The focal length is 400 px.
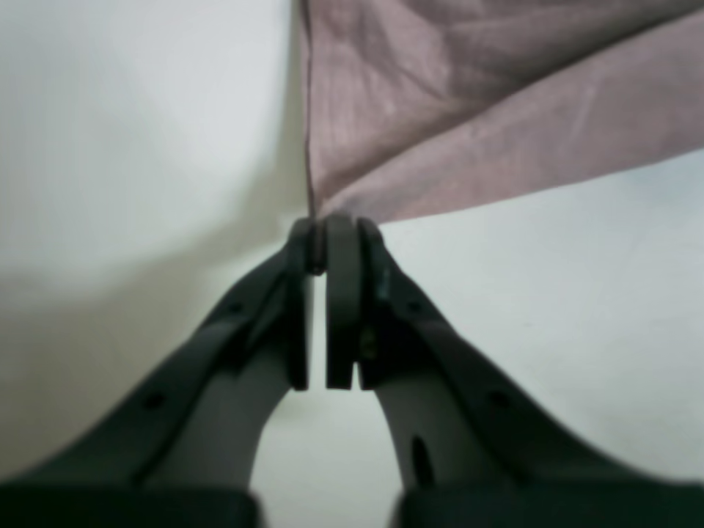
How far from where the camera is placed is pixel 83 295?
0.244 m

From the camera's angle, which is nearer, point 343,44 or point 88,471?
point 88,471

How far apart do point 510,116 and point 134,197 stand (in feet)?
0.662

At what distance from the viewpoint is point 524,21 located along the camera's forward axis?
154mm

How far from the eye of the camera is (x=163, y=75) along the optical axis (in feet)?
0.714

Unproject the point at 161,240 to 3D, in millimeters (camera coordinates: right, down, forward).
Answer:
(-110, -13, 224)

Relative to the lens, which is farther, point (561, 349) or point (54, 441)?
point (54, 441)

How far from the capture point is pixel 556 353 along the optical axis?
0.171 meters

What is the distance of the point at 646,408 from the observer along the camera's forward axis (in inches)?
6.41

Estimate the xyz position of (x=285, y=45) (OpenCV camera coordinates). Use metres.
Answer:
(-0.033, -0.108, 0.197)

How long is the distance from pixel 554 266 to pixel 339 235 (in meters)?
0.109

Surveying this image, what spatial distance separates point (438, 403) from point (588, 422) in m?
0.134

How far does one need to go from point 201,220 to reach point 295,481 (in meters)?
0.149

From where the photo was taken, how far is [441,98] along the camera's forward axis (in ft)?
0.538

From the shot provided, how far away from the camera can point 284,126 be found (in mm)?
199

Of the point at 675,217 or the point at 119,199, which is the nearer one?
the point at 675,217

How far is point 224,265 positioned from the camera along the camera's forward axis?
0.214m
